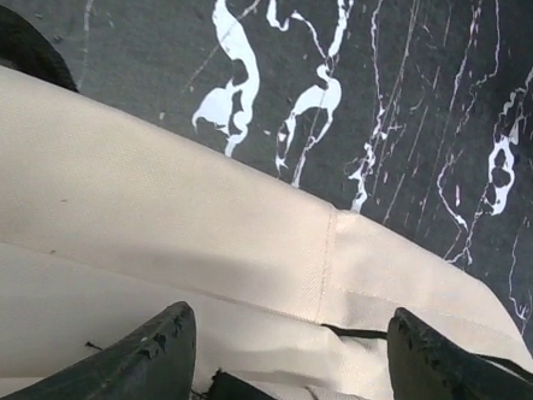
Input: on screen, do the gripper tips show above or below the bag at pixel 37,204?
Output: below
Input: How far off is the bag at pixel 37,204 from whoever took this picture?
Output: 136 mm
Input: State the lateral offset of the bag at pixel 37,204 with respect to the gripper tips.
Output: 66 mm left
